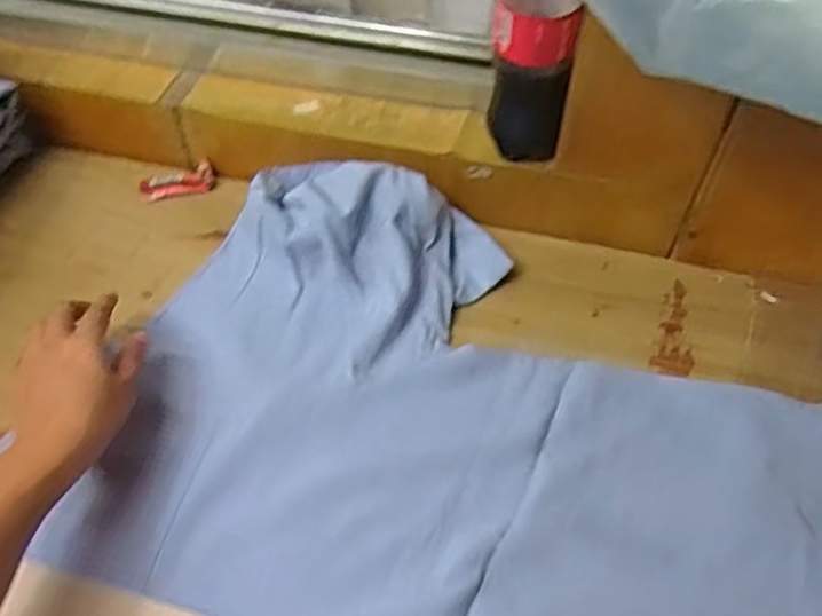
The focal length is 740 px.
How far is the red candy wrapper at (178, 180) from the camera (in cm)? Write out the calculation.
Opposite edges: (141, 195), (214, 171)
Real size ≈ 6.4 cm
Apparent size = √((214 − 141)² + (195 − 171)²) = 77 px
Distance = focal length × real size / apparent size = 740 × 6.4 / 77 = 61.5 cm
